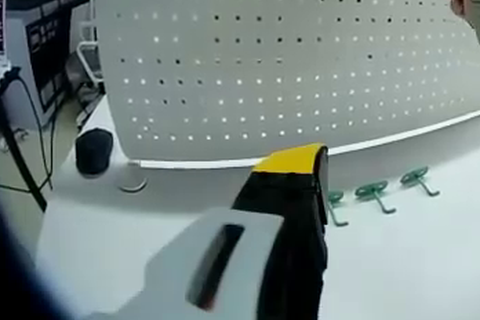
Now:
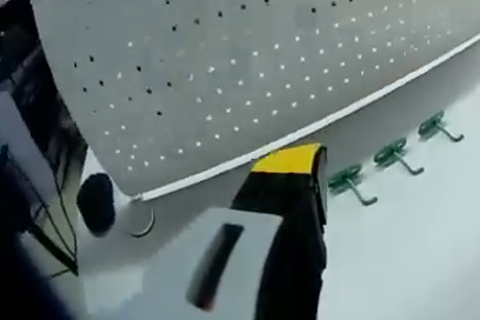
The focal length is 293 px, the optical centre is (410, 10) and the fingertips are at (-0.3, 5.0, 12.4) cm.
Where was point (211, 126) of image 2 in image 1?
[224, 127]
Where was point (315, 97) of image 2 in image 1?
[319, 129]
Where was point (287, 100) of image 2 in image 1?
[295, 125]
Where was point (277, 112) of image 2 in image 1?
[284, 133]
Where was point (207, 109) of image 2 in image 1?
[224, 112]
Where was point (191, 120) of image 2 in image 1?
[207, 117]
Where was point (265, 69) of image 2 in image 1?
[283, 95]
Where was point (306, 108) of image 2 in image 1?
[309, 136]
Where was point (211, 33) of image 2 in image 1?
[243, 53]
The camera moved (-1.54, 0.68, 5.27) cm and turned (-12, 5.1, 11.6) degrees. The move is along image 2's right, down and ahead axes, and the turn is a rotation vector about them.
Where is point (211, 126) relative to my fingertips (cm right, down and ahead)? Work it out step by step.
Match in image 1: (224, 127)
Lens distortion: too large to triangulate
Estimated depth: about 24.3 cm
Right of the camera: about -21.4 cm
Down from the camera: about 12.5 cm
Offset = (right, down, depth) - fingertips = (-21.4, 12.5, 24.3) - (-0.3, 5.0, 12.4) = (-21.1, 7.5, 11.9) cm
Would closing now pinch that exact spot? no
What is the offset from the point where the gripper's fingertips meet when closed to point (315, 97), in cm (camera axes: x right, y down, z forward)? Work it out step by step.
Match in image 1: (319, 129)
Lens distortion: too large to triangulate
Estimated depth: about 33.3 cm
Right of the camera: about -11.6 cm
Down from the camera: about 10.6 cm
Offset = (right, down, depth) - fingertips = (-11.6, 10.6, 33.3) - (-0.3, 5.0, 12.4) = (-11.3, 5.6, 20.9) cm
Would closing now pinch that exact spot? no
